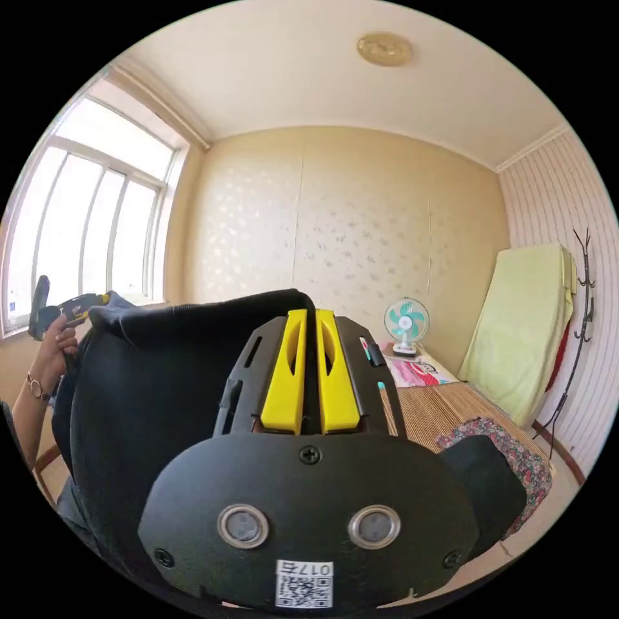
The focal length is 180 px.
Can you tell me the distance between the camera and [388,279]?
1910 millimetres

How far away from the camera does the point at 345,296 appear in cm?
199.5

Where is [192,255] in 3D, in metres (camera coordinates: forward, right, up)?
(2.074, -1.577, 0.806)

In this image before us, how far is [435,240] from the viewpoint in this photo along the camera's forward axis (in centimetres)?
175.4

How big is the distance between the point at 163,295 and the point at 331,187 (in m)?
2.396

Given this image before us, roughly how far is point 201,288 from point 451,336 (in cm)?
333.4

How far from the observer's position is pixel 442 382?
3.672 feet

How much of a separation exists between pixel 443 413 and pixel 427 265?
1.659m

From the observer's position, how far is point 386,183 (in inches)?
67.09

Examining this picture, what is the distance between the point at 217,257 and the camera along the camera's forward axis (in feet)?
6.745

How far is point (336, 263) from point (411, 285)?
2.982 feet

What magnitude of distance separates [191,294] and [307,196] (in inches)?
77.46

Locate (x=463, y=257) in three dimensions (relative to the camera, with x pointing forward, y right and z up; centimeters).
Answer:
(173.1, 195.6, 73.3)

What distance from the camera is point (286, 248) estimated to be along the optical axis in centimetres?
197.1

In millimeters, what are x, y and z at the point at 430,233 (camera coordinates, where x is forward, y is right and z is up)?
(1748, 1449, 983)

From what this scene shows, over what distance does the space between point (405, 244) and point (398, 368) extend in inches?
54.11

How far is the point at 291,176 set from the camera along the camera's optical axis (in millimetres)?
1806

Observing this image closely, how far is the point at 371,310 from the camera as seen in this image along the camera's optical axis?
6.515 feet
